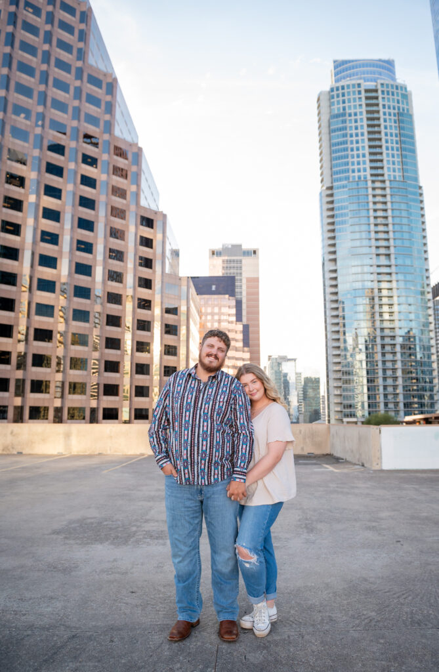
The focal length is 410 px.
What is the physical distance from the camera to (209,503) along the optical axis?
107 inches

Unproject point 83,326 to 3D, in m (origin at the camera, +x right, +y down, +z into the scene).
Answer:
(-17.44, -1.22, 52.78)

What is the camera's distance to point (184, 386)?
2936 mm

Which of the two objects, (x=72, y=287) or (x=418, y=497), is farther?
(x=72, y=287)

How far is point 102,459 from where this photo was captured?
47.0ft

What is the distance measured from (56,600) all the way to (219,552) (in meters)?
1.40

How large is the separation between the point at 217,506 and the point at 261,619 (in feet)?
2.44

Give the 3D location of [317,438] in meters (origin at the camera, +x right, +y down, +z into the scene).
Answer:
(3.95, 4.15, 16.70)

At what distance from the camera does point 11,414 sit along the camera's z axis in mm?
46469

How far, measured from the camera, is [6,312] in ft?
159

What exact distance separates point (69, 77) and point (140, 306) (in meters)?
31.9

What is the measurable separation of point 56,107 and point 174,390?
207 ft

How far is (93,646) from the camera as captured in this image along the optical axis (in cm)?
246

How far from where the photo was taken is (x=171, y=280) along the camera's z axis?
210 feet

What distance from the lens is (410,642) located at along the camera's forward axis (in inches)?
96.7

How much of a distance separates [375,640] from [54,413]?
2011 inches

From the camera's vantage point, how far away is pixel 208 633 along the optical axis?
104 inches

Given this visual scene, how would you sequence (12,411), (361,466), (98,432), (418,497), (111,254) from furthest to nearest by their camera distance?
(111,254) → (12,411) → (98,432) → (361,466) → (418,497)

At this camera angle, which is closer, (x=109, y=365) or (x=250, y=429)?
(x=250, y=429)

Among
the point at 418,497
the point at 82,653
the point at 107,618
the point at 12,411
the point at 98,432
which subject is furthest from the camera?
the point at 12,411

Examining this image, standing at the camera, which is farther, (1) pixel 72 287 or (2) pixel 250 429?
(1) pixel 72 287

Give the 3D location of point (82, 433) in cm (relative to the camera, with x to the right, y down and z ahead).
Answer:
(-541, 384, 1630)

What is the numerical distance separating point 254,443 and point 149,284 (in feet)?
197
